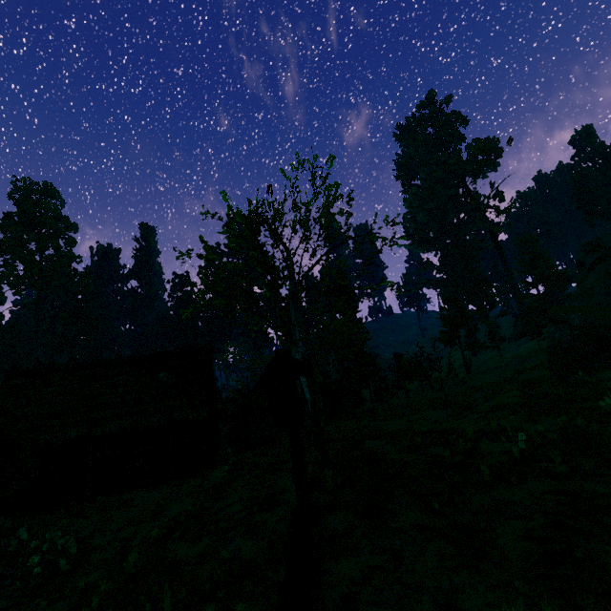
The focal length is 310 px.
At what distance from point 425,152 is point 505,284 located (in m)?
39.5

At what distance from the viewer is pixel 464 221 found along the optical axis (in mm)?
77875

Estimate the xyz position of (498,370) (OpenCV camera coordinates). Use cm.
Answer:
(2278, 771, 3600)

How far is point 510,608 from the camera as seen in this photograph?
374 centimetres

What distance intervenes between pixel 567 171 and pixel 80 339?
123317 mm

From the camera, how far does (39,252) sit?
5994 cm

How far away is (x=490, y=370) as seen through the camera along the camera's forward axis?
37562 mm

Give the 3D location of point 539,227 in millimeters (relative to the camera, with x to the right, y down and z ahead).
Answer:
(60656, -20136, 79062)

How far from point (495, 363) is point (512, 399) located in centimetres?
2522

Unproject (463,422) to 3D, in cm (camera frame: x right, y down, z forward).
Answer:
(771, 571, 1491)

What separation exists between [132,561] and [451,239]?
7666 cm

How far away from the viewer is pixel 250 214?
16.3m

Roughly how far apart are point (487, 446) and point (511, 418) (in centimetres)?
468

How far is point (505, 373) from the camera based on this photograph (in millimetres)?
32625

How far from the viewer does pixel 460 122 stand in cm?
7069

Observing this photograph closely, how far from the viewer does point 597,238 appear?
3441 centimetres

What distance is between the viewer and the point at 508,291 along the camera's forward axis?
79062 millimetres
